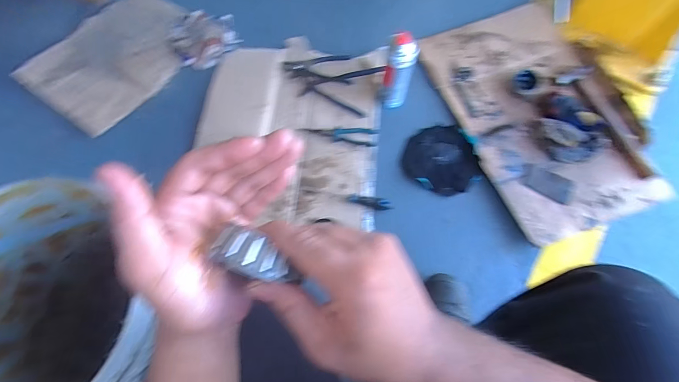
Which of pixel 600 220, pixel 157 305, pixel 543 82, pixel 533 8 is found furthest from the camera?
pixel 533 8

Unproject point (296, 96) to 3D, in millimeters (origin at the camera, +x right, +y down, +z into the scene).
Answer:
(-119, -264, 941)

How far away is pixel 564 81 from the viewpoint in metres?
0.93

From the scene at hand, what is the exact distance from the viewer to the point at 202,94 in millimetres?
942

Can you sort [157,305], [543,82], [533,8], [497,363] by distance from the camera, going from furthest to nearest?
1. [533,8]
2. [543,82]
3. [497,363]
4. [157,305]

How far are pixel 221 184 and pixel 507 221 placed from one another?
724 mm

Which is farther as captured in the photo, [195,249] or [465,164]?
[465,164]

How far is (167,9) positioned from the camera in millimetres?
1061

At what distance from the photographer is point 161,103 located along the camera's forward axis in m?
0.95

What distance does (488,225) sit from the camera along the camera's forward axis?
786mm

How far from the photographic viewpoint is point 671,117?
113.6cm

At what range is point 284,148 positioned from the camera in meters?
0.24

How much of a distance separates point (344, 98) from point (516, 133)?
473 mm

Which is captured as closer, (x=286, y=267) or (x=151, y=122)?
(x=286, y=267)

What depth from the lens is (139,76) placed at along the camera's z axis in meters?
0.99

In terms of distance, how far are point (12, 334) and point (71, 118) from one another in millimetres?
605

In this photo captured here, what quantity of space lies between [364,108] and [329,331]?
80.6 cm

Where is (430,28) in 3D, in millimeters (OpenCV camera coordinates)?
(381, -680, 1407)

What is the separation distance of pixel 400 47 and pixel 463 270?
0.52m

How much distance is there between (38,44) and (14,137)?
12.69 inches

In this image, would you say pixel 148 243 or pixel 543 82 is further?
pixel 543 82

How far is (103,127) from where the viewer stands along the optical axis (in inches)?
35.84

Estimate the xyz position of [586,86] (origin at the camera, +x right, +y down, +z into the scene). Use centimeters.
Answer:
(68.4, -29.0, 93.5)
